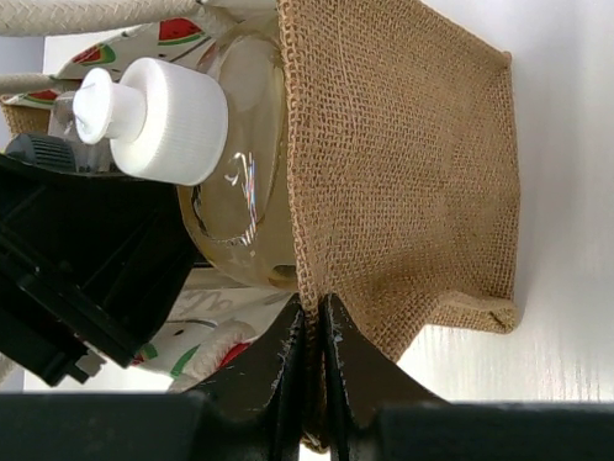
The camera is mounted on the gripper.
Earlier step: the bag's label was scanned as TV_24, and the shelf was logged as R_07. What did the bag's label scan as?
The bag's label scanned as TV_24.
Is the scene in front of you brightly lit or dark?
Brightly lit.
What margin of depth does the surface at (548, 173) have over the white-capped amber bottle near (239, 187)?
approximately 0.085 metres
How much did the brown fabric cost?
Can't tell from the photo.
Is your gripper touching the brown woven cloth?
Yes, the gripper's fingers are closed on the cloth.
